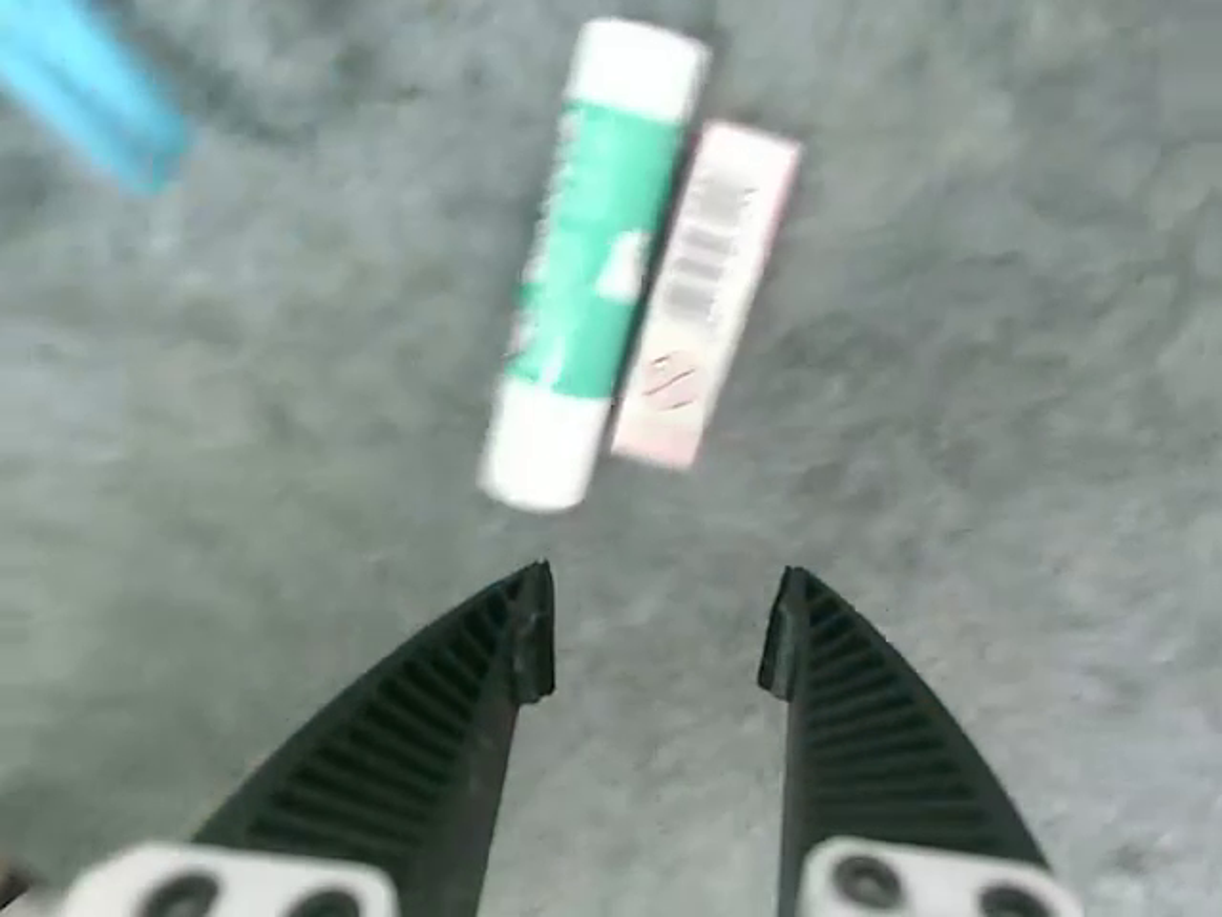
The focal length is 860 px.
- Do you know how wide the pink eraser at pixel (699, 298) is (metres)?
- 0.018 metres, roughly.
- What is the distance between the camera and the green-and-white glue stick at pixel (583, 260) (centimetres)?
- Looks like 15.2 centimetres.
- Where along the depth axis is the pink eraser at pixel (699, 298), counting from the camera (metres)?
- 0.158 metres or so.
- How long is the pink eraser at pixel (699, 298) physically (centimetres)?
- Around 6.3 centimetres long.
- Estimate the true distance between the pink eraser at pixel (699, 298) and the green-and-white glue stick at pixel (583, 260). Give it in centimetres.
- ~2.3 centimetres
